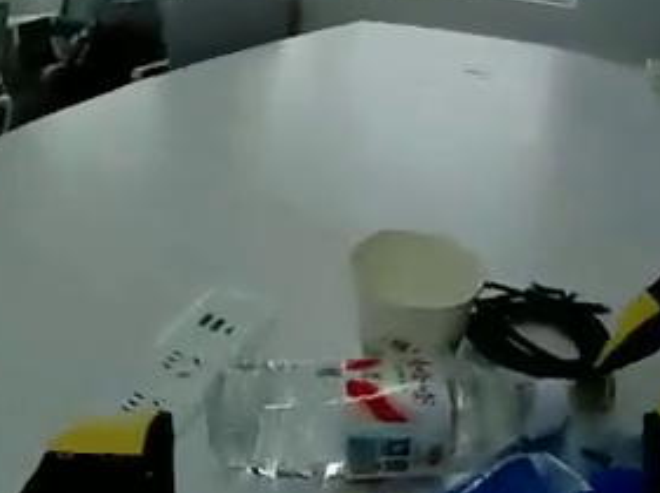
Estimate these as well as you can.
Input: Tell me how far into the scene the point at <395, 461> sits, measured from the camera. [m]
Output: Roughly 0.227m from the viewpoint.
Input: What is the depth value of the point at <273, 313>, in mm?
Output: Looks like 353mm.
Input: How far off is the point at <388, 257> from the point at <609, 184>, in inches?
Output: Roughly 12.8in in a straight line.
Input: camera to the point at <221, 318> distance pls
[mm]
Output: The depth is 352mm.
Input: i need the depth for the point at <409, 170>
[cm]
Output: Roughly 52.9cm.
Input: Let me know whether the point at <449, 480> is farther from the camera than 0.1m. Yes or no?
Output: Yes.
